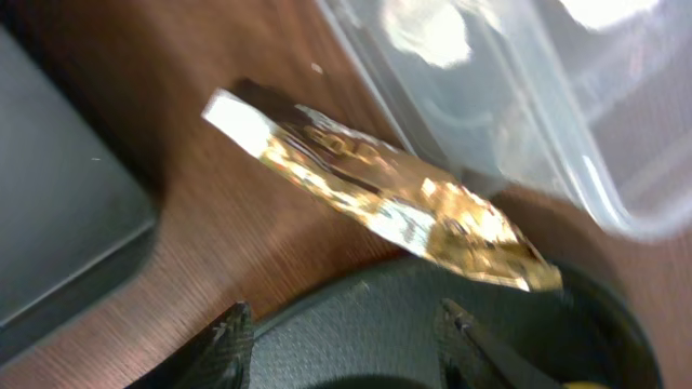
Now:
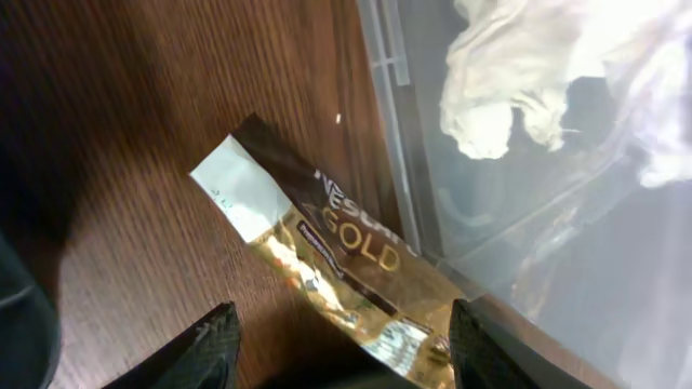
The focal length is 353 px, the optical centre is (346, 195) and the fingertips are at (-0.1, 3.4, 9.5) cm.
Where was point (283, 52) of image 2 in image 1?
[260, 32]
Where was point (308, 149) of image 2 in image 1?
[301, 97]
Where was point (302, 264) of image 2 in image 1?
[295, 165]
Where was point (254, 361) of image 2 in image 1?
[309, 267]
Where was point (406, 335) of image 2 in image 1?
[407, 217]
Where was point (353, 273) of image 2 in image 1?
[339, 167]
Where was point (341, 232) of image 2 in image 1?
[325, 142]
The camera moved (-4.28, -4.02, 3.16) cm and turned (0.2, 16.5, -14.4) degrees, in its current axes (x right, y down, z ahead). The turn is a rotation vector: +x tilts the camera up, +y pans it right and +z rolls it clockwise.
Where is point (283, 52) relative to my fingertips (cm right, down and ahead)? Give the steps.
Same point in image 1: (260, 32)
Lens distortion: small
With the camera's turn undone = (260, 32) rotated by (-0.2, -16.5, 14.4) degrees = (193, -15)
Shift in x = 193 - 283 = -90 px
Pixels from centre = 193 - 346 = -153 px
Depth = (focal length * move right - pixels from centre * move ahead) / shift = (353 * (-4.28) - (-153) * 3.16) / (-90) = (-1510.84 - (-483.48)) / (-90) = -1027.36 / (-90) = 11.4 cm
Right of the camera = (x - centre x) * depth / focal length = (283 - 346) * 11.4 / 353 = -2.0 cm
Down from the camera = (y - centre y) * depth / focal length = (52 - 195) * 11.4 / 353 = -4.6 cm
From the fingertips = (right, down, depth) - fingertips = (-2.0, -4.6, 11.4) - (-0.1, 3.4, 9.5) = (-1.9, -8.0, 1.9) cm
Between the fingers? no
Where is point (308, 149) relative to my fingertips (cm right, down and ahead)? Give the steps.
Same point in image 1: (301, 97)
Lens distortion: small
With the camera's turn undone = (301, 97) rotated by (-0.2, -16.5, 14.4) degrees = (221, 69)
Shift in x = 221 - 308 = -87 px
Pixels from centre = 221 - 346 = -125 px
Depth = (focal length * move right - pixels from centre * move ahead) / shift = (353 * (-4.28) - (-125) * 3.16) / (-87) = (-1510.84 - (-395)) / (-87) = -1115.84 / (-87) = 12.8 cm
Right of the camera = (x - centre x) * depth / focal length = (308 - 346) * 12.8 / 353 = -1.4 cm
Down from the camera = (y - centre y) * depth / focal length = (149 - 195) * 12.8 / 353 = -1.7 cm
From the fingertips = (right, down, depth) - fingertips = (-1.4, -1.7, 12.8) - (-0.1, 3.4, 9.5) = (-1.3, -5.1, 3.3) cm
Between the fingers? no
